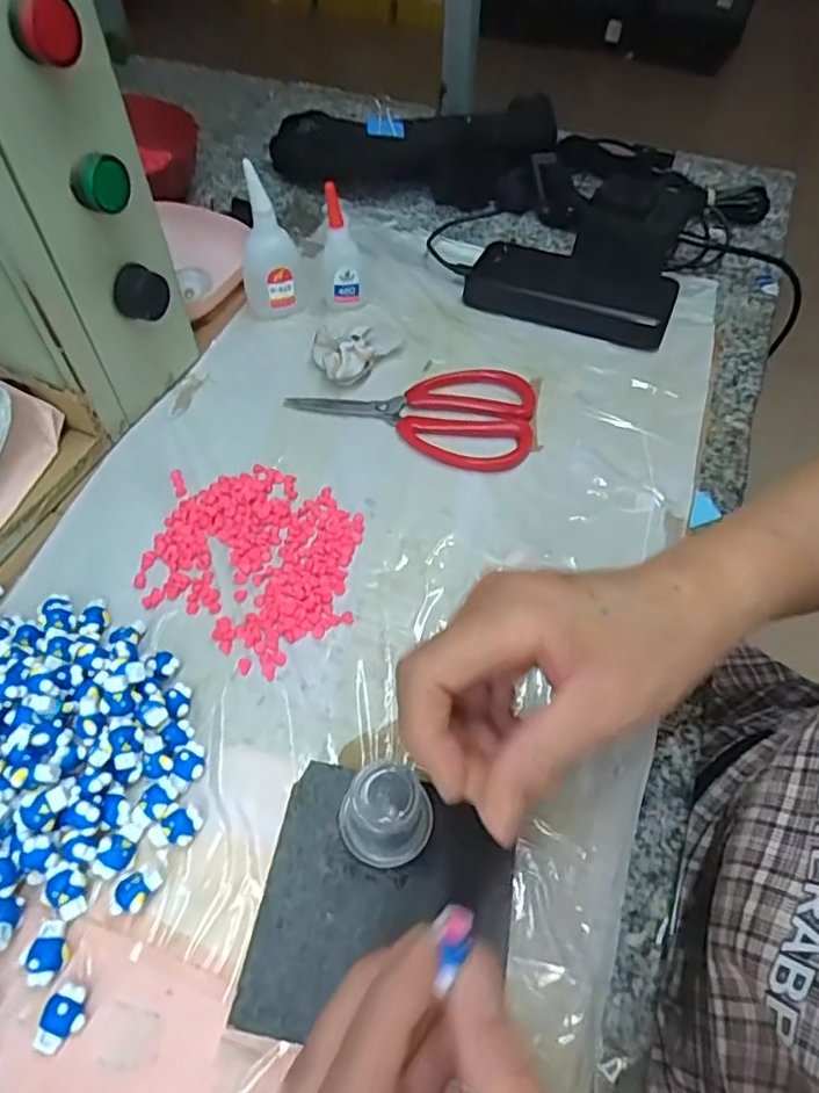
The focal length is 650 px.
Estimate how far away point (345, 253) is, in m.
0.483
